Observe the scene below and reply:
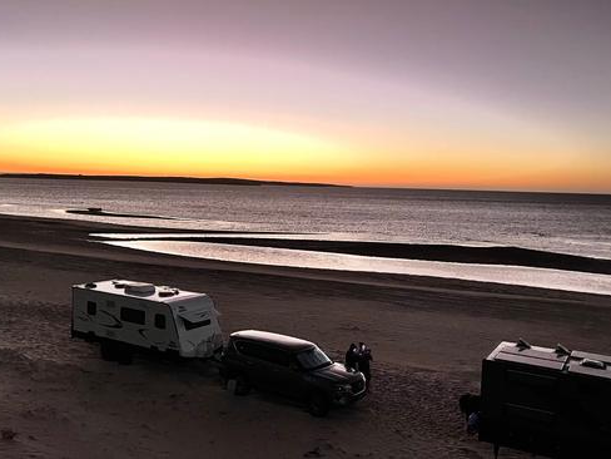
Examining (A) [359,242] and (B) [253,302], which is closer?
(B) [253,302]

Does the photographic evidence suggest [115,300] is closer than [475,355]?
Yes

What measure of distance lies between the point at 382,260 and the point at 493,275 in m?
11.0

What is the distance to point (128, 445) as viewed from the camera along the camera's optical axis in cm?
1386

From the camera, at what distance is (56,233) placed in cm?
6496

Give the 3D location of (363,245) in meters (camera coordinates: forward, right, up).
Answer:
(69.67, 6.68, -1.81)

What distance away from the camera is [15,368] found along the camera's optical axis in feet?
61.3

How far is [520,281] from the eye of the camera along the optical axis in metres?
46.8

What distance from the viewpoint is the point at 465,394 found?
17.6m

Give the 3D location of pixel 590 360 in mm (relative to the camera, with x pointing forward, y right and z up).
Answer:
(13718, 6330, -2916)

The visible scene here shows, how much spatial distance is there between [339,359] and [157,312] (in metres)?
6.91

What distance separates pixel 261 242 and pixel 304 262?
55.6 ft

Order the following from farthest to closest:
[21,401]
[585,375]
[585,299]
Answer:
[585,299]
[21,401]
[585,375]

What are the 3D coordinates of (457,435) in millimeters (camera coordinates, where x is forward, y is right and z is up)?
(15613, 3887, -5279)

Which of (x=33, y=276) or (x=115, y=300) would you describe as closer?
(x=115, y=300)

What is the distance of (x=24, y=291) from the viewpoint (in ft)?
99.8

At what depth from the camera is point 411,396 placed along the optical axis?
710 inches

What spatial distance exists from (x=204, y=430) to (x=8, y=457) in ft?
15.1

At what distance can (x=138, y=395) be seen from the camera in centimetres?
1703

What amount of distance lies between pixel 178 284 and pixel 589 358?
994 inches

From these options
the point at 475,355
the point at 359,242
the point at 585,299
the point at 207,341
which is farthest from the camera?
the point at 359,242

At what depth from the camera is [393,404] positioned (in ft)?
57.2

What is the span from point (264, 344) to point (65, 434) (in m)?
5.76
